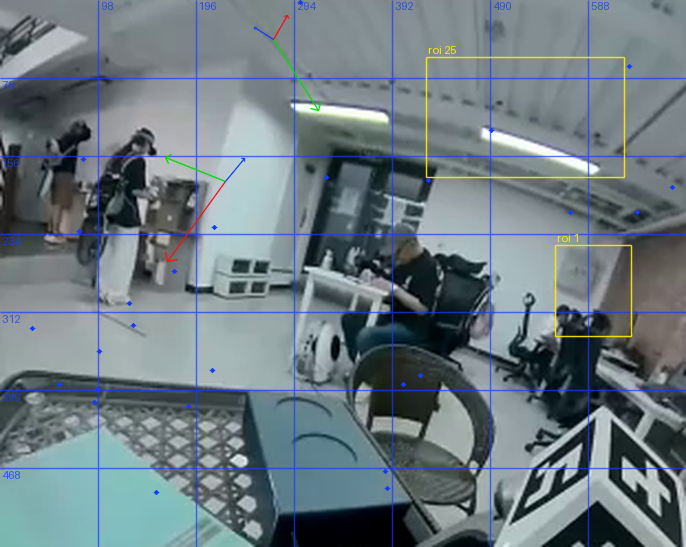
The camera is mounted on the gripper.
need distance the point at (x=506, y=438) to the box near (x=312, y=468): around 2.47 metres
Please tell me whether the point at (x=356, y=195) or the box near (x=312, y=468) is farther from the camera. the point at (x=356, y=195)
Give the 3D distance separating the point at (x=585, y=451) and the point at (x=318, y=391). around 2.13 metres
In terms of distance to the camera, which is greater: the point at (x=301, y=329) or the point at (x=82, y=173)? the point at (x=82, y=173)
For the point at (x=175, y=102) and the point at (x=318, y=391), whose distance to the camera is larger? the point at (x=175, y=102)
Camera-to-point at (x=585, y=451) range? around 0.11 metres
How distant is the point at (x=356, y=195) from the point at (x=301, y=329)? around 3.47 metres
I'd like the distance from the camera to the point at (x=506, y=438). around 2.15 metres
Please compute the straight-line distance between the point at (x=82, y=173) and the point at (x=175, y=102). around 1.92 metres
